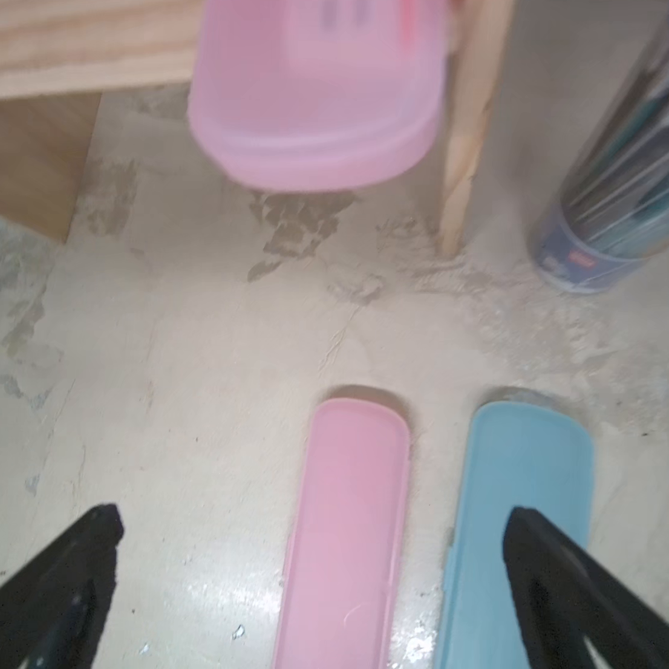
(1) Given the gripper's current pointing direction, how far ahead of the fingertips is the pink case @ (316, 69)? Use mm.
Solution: 68 millimetres.
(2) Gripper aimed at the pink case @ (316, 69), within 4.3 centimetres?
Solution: No.
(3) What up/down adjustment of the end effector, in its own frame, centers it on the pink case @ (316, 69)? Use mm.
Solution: 91 millimetres up.
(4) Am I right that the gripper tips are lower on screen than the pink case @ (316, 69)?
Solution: Yes.
